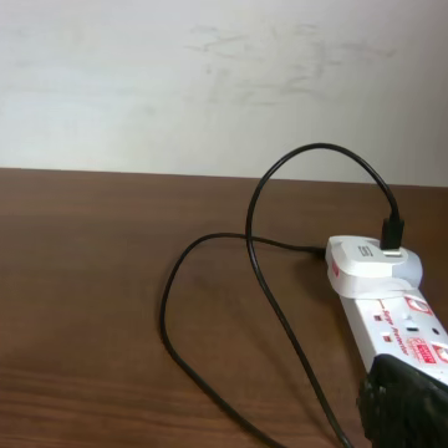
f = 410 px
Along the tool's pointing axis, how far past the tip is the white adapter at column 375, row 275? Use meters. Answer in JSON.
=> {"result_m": 0.211}
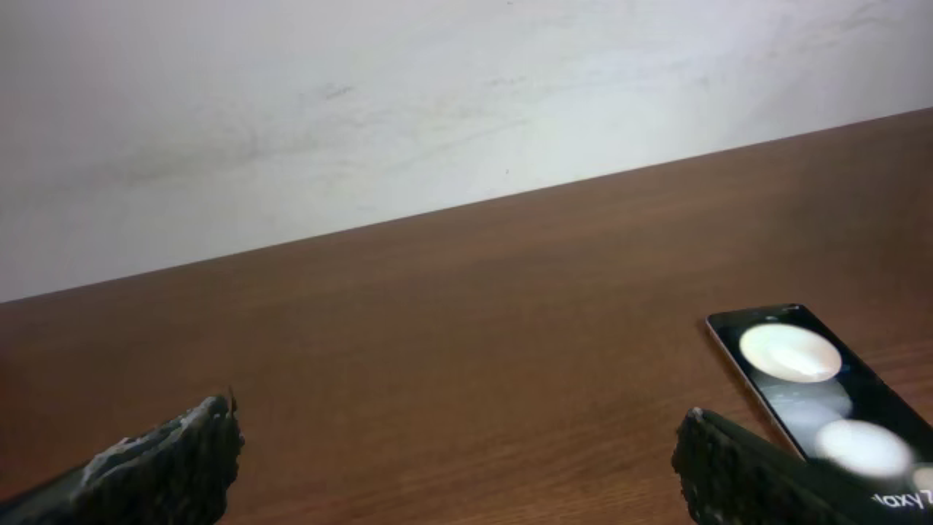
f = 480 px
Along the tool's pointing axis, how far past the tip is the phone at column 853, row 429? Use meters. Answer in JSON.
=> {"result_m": 0.121}
